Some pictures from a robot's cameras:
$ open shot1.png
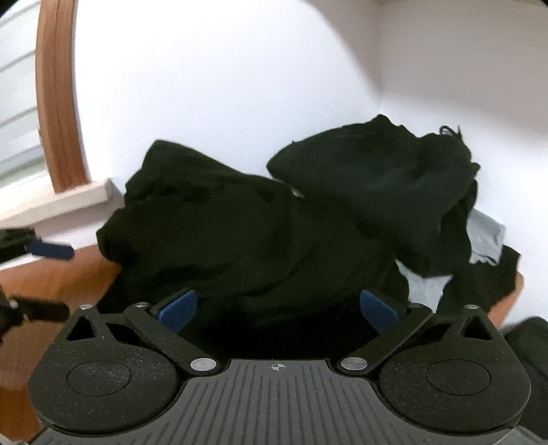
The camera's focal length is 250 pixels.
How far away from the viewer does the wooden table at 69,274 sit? 28.3cm.
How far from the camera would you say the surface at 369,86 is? 48.3cm.
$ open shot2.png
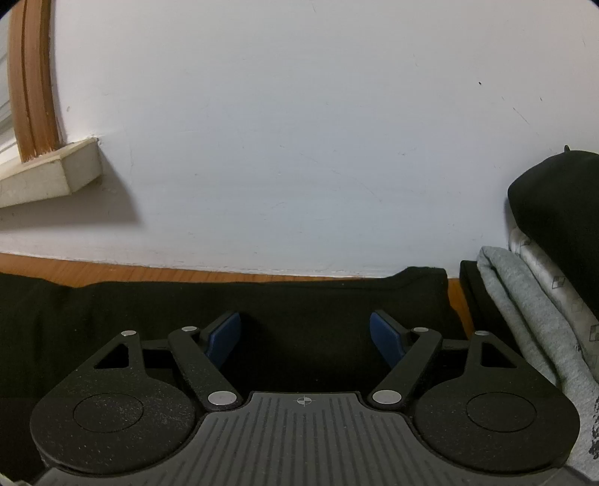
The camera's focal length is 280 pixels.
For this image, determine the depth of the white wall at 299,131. 16.3cm.
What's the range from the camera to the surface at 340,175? 17.8cm.
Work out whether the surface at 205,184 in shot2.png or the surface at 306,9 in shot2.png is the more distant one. The surface at 205,184 in shot2.png.
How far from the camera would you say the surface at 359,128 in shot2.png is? 16.0cm.
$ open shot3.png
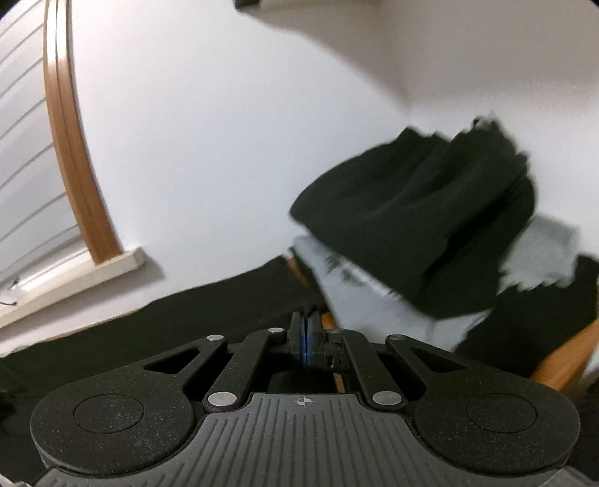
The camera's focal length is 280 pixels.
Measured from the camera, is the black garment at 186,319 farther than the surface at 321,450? Yes.
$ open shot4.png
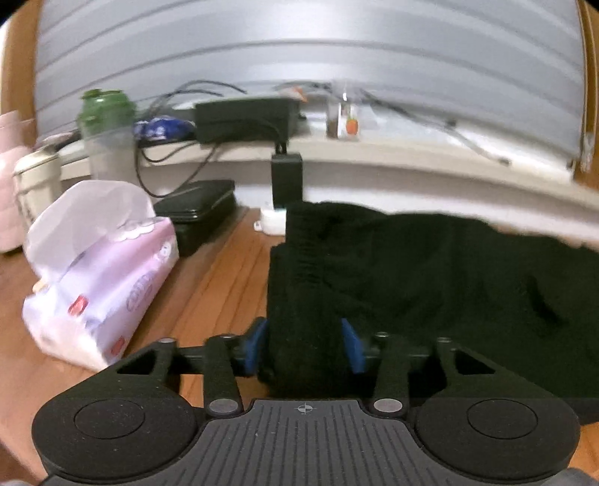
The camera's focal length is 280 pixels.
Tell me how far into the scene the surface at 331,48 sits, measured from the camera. 35.8cm.
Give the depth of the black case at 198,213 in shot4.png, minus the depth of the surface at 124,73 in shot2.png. 14.4cm.
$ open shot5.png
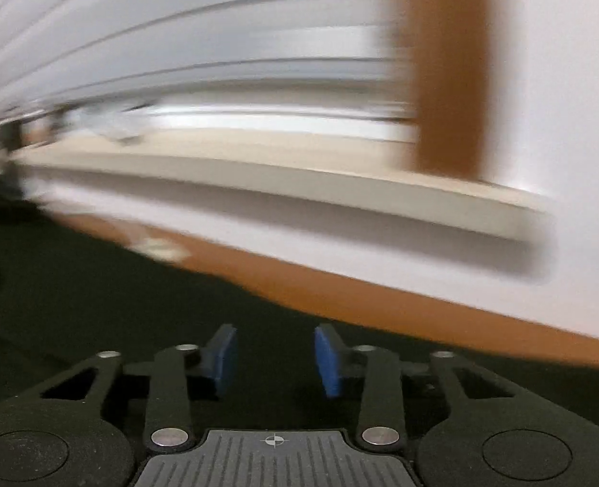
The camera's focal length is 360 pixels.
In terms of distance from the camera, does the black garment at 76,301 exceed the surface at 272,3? No.
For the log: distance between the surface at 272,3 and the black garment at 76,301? 35.8cm.
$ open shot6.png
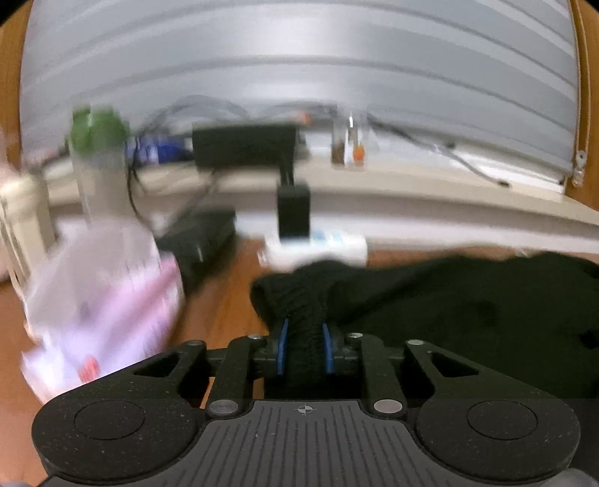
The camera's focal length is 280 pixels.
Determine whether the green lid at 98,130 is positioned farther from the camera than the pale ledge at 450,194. No.
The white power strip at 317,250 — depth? 33.2cm.
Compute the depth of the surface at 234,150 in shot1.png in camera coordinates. 43.1cm.
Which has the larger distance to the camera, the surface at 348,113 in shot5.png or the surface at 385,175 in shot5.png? The surface at 348,113 in shot5.png.
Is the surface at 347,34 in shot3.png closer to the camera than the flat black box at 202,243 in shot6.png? No.
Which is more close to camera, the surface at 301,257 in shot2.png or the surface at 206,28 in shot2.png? The surface at 206,28 in shot2.png.
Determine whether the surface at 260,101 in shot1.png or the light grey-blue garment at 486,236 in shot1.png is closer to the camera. The light grey-blue garment at 486,236 in shot1.png.
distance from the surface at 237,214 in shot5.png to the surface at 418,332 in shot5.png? 21.5cm.
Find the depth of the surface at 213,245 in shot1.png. 24.7cm.
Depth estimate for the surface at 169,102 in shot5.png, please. 46.3cm.
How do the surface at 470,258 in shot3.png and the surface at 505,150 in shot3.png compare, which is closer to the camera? The surface at 470,258 in shot3.png.
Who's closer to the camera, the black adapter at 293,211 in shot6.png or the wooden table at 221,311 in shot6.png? The wooden table.
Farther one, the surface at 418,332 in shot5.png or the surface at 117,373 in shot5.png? The surface at 418,332 in shot5.png.
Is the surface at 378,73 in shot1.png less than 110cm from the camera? Yes.
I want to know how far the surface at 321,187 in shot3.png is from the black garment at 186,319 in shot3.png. 27.6cm.
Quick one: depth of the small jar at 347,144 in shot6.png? 32.7cm.
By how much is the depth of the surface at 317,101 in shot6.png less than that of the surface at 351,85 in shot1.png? 7.5cm.
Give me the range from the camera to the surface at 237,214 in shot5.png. 37.2cm.
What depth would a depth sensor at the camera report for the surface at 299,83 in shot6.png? 37.6cm.
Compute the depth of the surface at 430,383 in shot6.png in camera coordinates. 6.7cm.
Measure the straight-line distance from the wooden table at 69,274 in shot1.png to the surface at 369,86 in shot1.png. 67.1cm.
